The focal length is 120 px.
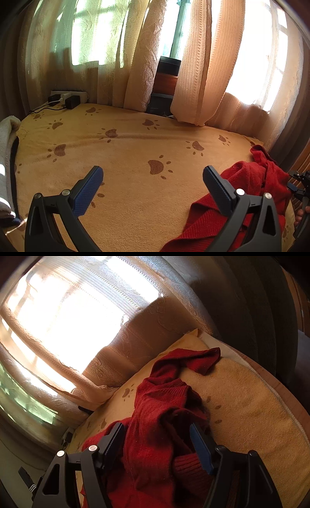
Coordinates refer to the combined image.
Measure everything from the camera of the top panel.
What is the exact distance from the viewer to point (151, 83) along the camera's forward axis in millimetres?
378

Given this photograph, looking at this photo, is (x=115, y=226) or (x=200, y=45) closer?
(x=115, y=226)

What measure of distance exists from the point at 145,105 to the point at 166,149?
0.20 meters

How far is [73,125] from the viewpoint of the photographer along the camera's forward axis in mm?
327

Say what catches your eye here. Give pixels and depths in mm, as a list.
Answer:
- yellow blanket [135, 193]: 204 mm

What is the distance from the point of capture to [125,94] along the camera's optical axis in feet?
1.35

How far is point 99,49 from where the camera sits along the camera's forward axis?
0.33 m

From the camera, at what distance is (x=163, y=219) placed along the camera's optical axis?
0.17 metres

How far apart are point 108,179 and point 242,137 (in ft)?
1.89

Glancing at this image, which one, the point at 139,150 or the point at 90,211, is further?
the point at 139,150

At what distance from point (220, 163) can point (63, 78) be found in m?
0.72

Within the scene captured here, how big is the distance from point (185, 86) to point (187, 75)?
0.04 m

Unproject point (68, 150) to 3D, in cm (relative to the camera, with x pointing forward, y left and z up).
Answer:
(24.6, 21.4, -4.7)

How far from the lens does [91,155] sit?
0.25m

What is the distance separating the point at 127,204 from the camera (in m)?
0.18

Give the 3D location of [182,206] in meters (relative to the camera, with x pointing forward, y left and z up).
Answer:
(0.193, -0.058, -0.144)

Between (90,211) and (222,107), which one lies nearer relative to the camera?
(90,211)

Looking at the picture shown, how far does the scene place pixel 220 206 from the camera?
6.6 centimetres
